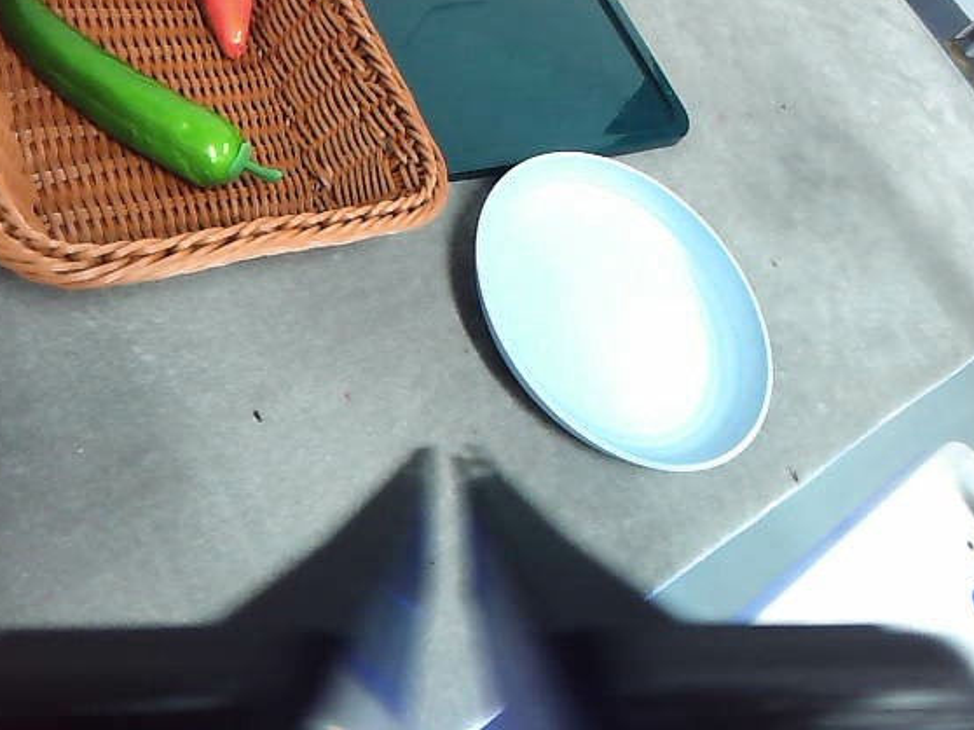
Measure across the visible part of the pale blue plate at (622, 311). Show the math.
Actual size: about 19.5 cm
Edges: (510, 173), (734, 453)
Size in pixels = sqrt((734 - 510)^2 + (453 - 173)^2) = 359 px
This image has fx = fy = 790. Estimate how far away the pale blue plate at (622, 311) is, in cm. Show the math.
Depth = focal length * actual size / size in pixels = 790 * 19.5 / 359 = 42.9 cm
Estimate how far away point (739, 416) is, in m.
0.45
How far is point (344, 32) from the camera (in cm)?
39.1
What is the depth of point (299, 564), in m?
0.09
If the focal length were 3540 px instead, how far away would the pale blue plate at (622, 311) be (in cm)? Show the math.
Depth = focal length * actual size / size in pixels = 3540 * 19.5 / 359 = 192.3 cm
